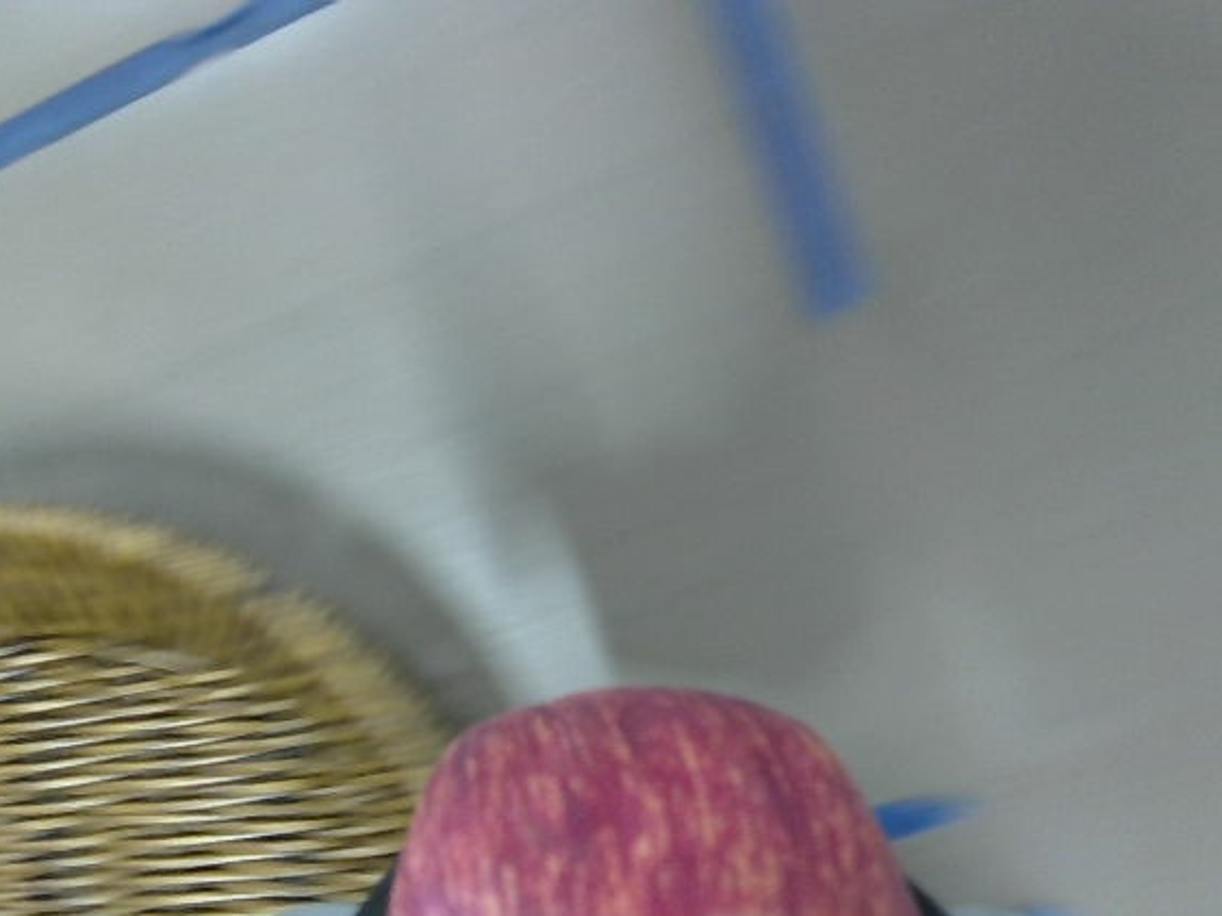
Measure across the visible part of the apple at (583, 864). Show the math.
Physical size ≈ 5.5 cm
Endpoints: (400, 864), (897, 864)
Apparent size = 897 - 400 = 497 px
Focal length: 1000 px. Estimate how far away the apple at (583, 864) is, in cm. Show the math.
Depth = focal length * physical size / apparent size = 1000 * 5.5 / 497 = 11.1 cm
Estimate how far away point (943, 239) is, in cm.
23.5
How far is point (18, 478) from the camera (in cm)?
25.7
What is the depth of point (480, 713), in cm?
25.3
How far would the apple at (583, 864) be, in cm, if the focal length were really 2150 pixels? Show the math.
Depth = focal length * physical size / apparent size = 2150 * 5.5 / 497 = 23.8 cm
